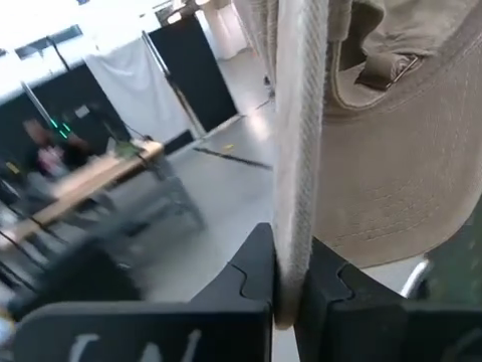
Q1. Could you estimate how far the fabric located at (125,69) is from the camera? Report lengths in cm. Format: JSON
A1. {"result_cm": 440.6}

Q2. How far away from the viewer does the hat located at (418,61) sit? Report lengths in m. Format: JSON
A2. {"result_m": 0.144}

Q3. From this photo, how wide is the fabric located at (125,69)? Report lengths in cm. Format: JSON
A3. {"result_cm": 84.2}

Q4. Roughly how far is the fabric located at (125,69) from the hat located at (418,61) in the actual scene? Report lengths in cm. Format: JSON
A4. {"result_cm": 485.3}

